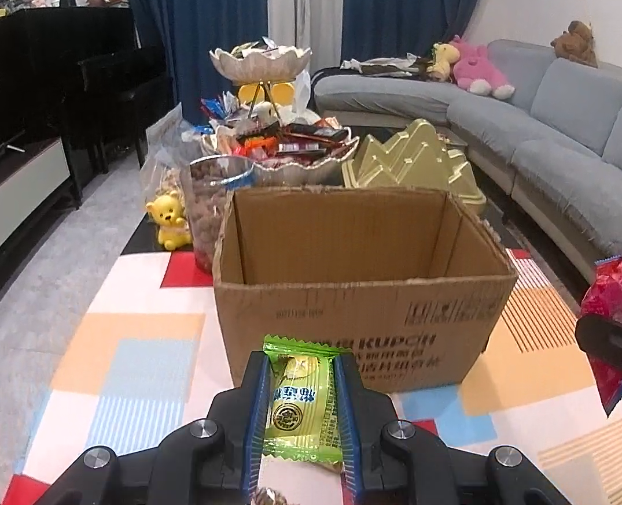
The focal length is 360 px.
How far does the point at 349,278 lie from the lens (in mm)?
414

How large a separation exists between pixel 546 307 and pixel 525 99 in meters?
2.00

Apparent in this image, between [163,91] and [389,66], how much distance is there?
1.52 meters

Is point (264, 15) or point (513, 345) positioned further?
point (264, 15)

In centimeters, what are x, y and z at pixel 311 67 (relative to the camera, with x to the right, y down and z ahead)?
(1.1, -138.8, 241.5)

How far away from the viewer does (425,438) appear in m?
0.07

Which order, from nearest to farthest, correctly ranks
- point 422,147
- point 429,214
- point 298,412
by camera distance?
point 298,412 < point 429,214 < point 422,147

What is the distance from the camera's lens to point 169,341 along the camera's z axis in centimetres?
37.4

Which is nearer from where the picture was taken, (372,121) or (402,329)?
(402,329)

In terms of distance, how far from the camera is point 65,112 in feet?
4.31

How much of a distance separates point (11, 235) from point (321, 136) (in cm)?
123.9

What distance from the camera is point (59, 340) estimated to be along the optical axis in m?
0.84

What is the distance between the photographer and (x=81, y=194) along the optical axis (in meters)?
1.53

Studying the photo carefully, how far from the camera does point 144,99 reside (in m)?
1.83

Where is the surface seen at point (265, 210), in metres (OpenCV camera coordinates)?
(-0.045, -0.043, 0.353)

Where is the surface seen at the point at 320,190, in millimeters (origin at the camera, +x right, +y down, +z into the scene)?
(10, -61, 348)

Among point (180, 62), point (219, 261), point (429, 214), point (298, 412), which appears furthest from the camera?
point (180, 62)

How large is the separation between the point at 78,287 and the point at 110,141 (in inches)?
48.90

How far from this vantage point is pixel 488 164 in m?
1.47

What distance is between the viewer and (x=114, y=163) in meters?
2.03

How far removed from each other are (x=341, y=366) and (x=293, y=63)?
59.6 centimetres

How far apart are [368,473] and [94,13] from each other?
2.54m

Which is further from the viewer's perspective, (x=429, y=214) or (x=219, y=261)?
(x=429, y=214)
